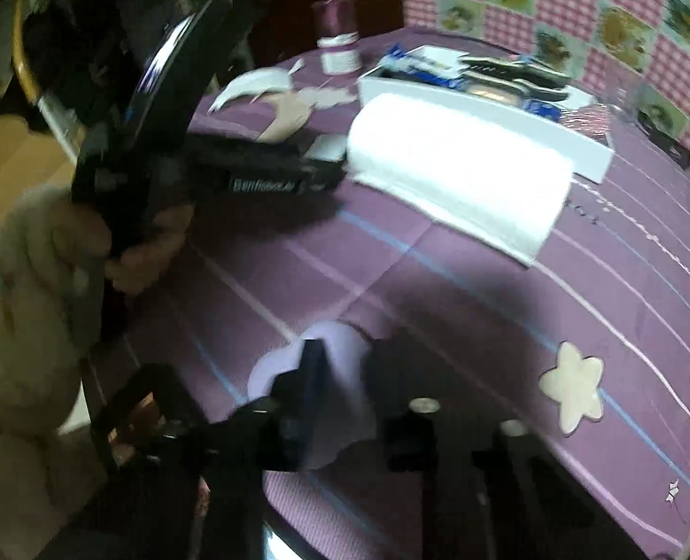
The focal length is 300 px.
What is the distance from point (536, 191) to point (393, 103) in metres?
0.109

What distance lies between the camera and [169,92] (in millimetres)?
88

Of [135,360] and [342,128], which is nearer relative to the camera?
[135,360]

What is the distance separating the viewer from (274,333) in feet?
0.526

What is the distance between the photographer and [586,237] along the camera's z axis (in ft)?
0.544

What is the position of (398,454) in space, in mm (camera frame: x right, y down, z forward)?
(14, 46, 67)

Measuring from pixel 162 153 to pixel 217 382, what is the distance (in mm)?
120

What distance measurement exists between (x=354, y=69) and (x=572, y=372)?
0.447 metres

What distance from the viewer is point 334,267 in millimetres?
179

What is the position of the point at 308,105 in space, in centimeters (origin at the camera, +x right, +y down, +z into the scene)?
(-4.4, -21.6, 32.1)

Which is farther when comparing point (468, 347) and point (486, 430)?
point (468, 347)

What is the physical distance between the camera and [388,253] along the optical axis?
0.179 m

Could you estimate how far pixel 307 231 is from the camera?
0.649 ft

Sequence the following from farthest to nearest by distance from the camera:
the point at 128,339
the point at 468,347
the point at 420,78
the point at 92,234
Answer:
the point at 420,78 → the point at 128,339 → the point at 468,347 → the point at 92,234

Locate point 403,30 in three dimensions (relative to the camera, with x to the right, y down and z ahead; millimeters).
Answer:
(162, -670, 580)

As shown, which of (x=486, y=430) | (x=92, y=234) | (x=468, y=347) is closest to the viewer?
(x=486, y=430)

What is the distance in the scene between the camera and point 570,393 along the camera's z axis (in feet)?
0.379

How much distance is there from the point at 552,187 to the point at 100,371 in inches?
12.29

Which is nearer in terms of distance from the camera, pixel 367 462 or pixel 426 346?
pixel 367 462

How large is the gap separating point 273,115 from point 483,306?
317 millimetres

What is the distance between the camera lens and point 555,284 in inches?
5.96

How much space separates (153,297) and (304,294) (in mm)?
117

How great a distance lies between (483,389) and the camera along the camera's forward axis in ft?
0.419
